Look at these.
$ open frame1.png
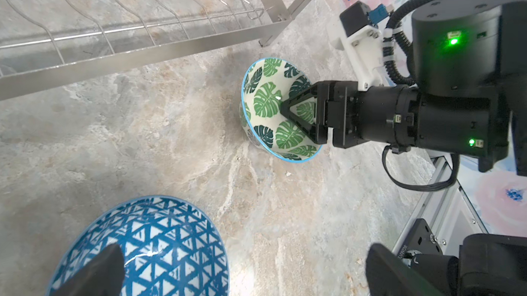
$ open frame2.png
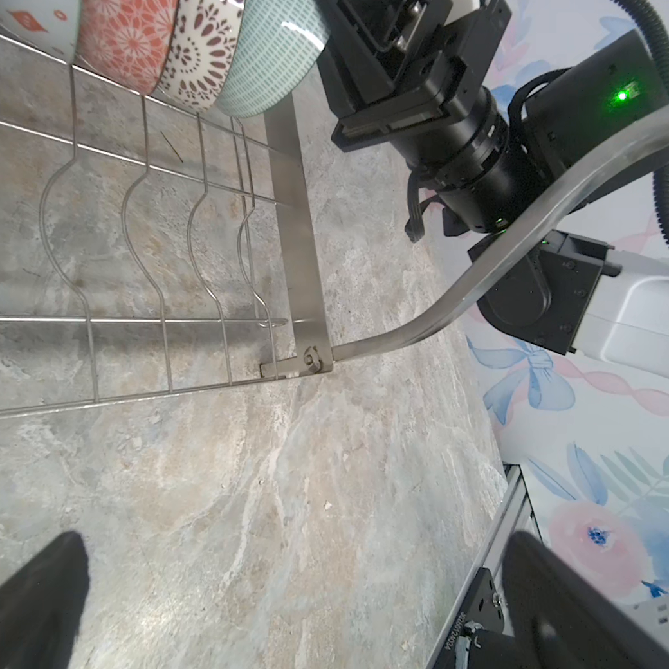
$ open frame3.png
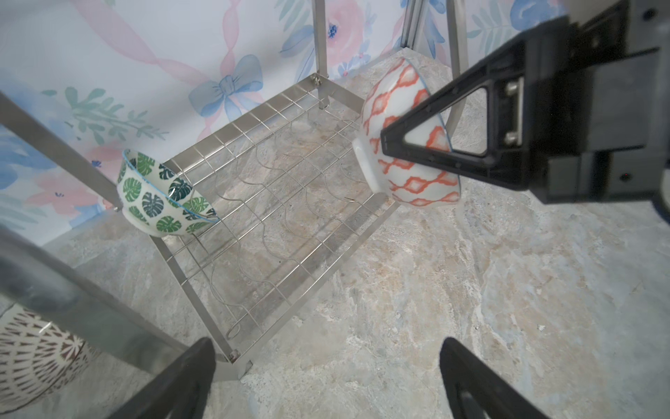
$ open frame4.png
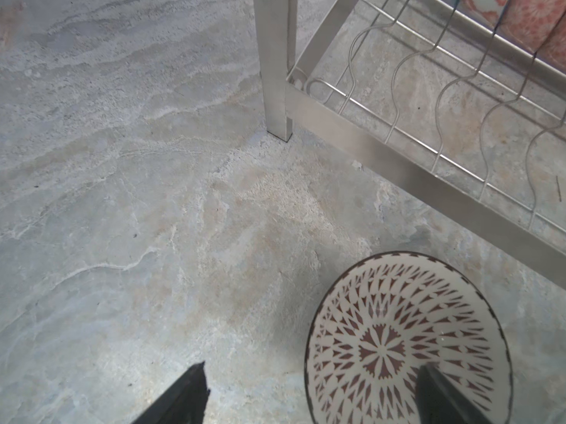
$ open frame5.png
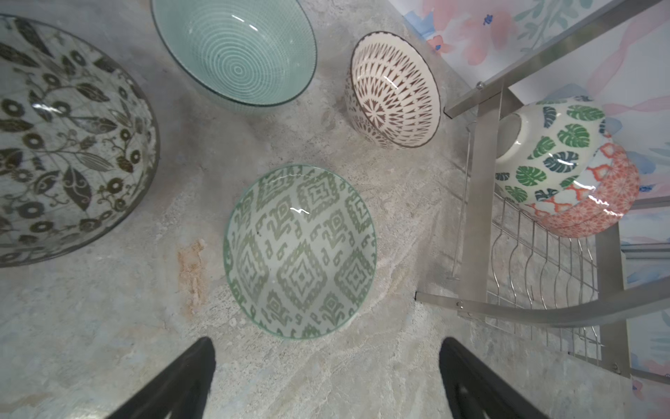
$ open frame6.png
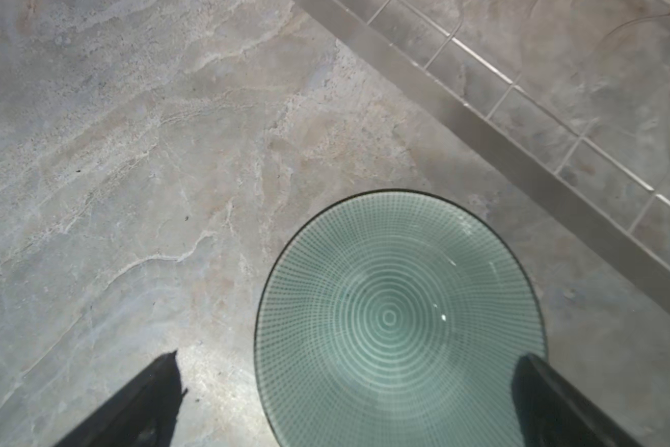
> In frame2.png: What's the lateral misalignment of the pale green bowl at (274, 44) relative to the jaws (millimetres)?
It comes to 10 mm left.
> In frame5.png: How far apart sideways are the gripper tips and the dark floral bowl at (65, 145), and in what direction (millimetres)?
Just about 174 mm left.
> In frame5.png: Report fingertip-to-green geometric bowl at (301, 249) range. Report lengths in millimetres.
The gap is 133 mm.
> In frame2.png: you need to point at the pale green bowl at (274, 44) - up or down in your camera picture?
It's up.
